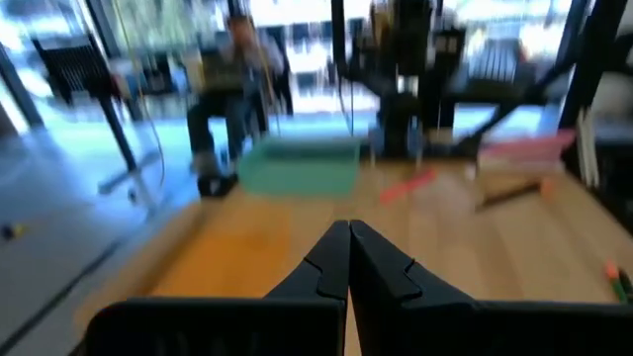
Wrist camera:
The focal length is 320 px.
From the camera's point of view, which is nearer: the point at (316, 95) or the point at (575, 282)?
The point at (575, 282), I think.
Find the distance between the point at (275, 47) and the camera. Measure in millimeters.
That's 2580 millimeters.
Does the camera see the point at (289, 23) at a greater distance than the point at (403, 237)? Write 1 for yes and 0 for no.
1
How far away does the point at (379, 181) sit from the point where this was shot (millimeters)?
Maybe 700 millimeters.
